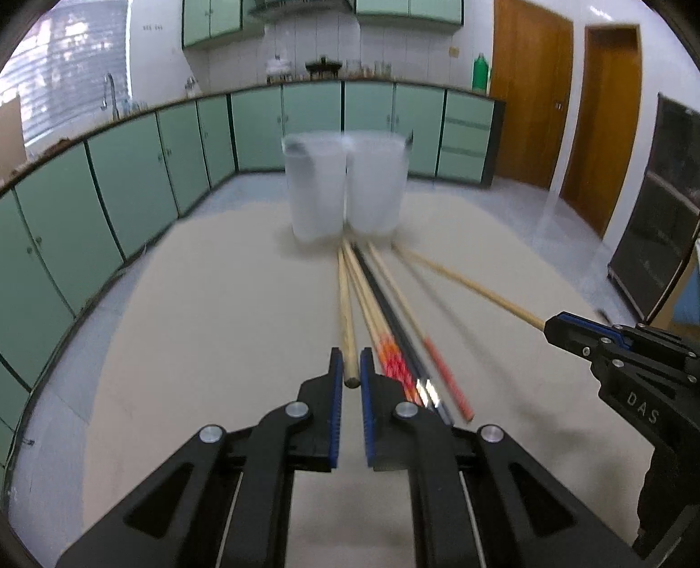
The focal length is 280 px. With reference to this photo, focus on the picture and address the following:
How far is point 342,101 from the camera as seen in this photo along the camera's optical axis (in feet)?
5.603

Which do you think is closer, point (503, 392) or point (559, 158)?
point (503, 392)

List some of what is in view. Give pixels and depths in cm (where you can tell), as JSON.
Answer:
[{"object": "beige table", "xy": [205, 319], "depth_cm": 24.3}, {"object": "plain wooden chopstick", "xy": [346, 306]}]

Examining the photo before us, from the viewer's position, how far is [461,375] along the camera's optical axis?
199mm

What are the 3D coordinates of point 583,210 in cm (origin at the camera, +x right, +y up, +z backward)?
(221.2, 71.6, -186.3)

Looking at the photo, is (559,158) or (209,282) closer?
(209,282)

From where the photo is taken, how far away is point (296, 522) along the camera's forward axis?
0.117 metres

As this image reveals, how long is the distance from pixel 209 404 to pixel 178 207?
1.713m

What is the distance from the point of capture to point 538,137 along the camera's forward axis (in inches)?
78.02

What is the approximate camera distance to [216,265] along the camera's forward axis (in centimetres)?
31.0

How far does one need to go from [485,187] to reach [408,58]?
52.78 inches

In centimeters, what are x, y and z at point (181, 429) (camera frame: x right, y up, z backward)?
(-12.5, -10.7, -15.7)

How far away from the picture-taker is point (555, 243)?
1412 millimetres

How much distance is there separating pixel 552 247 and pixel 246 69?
300.0cm

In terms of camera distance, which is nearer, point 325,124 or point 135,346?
point 135,346

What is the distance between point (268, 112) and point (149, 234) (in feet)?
4.263

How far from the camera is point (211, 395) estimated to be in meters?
0.182

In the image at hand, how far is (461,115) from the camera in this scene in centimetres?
162.3
